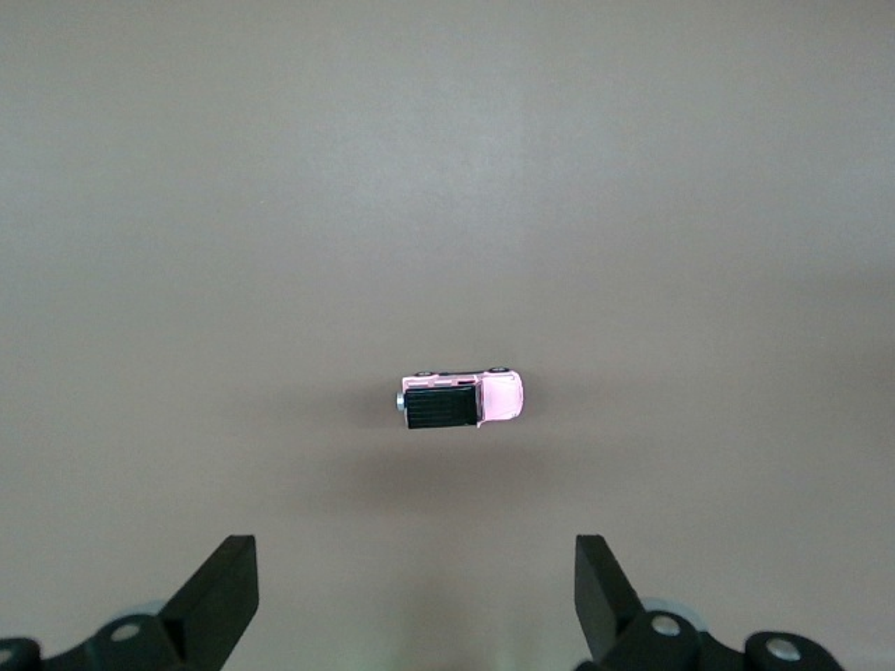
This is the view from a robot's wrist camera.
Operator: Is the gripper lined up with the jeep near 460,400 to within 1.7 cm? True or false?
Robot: False.
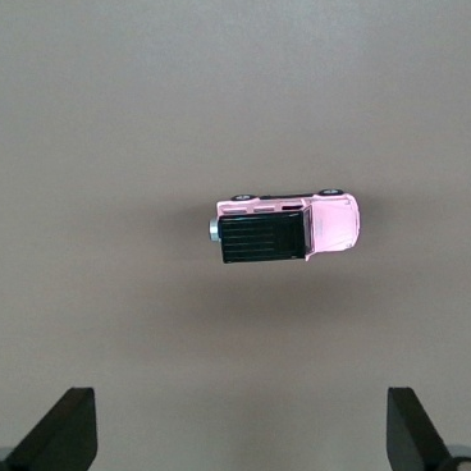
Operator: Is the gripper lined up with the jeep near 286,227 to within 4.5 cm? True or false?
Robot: True.
